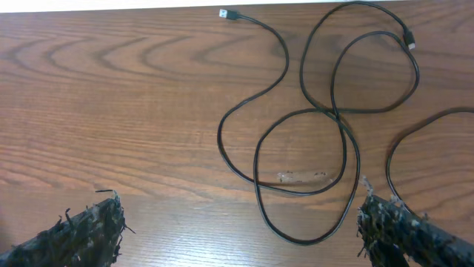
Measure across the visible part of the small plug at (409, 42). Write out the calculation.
Real span ~ 3.0 cm
Opposite edges: (407, 31), (411, 49)
Span in pixels = sqrt((411 - 407)**2 + (49 - 31)**2) = 18 px
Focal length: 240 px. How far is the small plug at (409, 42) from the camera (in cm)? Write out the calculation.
Depth = focal length * real span / span in pixels = 240 * 3.0 / 18 = 40.0 cm
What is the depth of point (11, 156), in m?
0.44
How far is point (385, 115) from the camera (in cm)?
37.1
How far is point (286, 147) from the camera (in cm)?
38.0
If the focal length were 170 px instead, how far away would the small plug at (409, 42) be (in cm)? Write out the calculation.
Depth = focal length * real span / span in pixels = 170 * 3.0 / 18 = 28.3 cm
